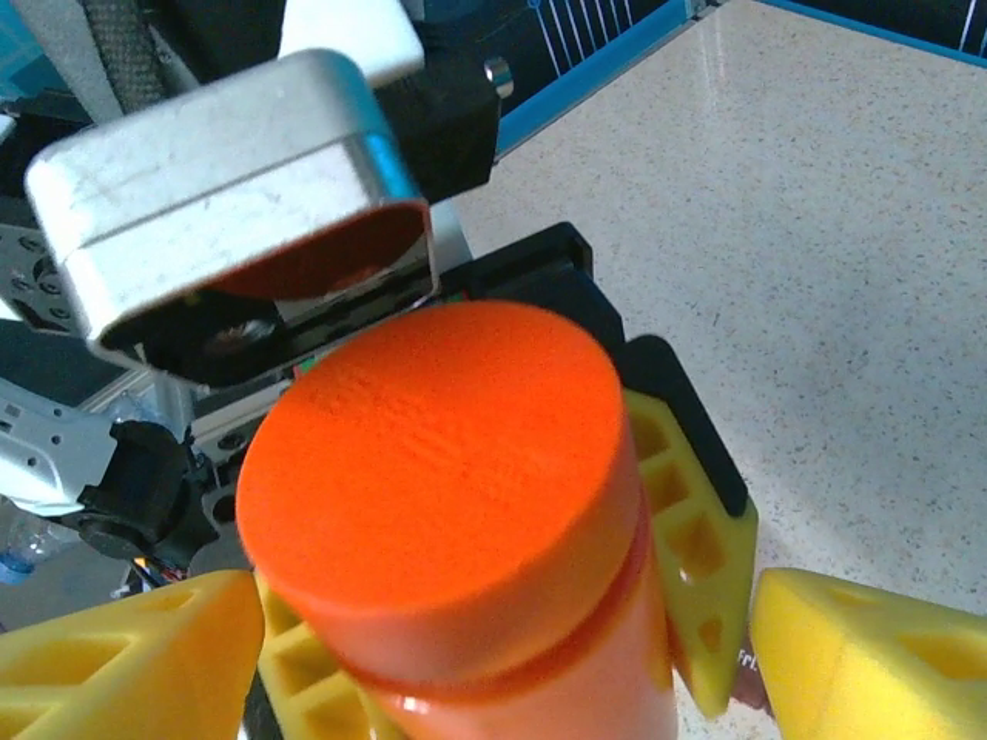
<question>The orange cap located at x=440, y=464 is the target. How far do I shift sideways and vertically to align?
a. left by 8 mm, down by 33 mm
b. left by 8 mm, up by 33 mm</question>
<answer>b.</answer>
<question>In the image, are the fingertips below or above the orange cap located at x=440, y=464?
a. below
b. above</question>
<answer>a.</answer>
